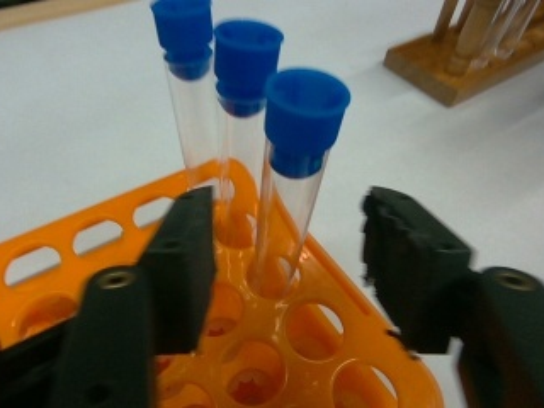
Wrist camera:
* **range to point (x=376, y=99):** 27.5 cm
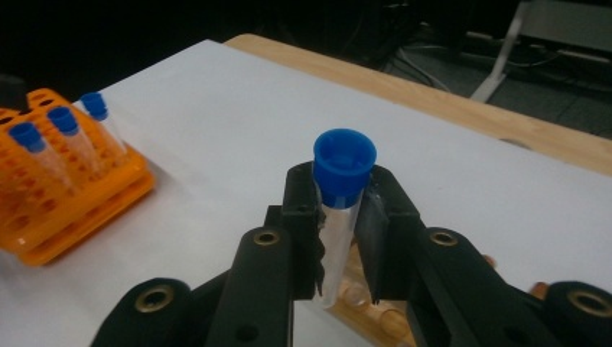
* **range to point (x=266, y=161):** 36.2 cm
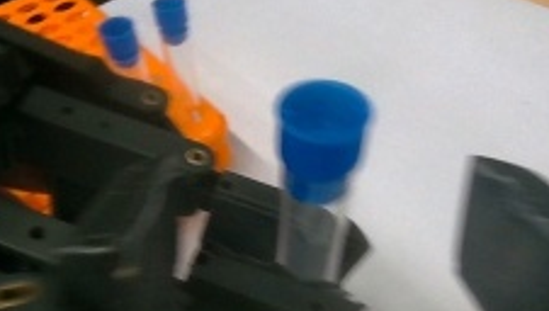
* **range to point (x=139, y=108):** 12.9 cm
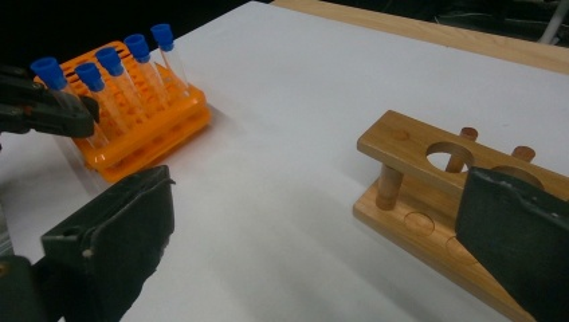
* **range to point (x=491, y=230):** 7.5 cm
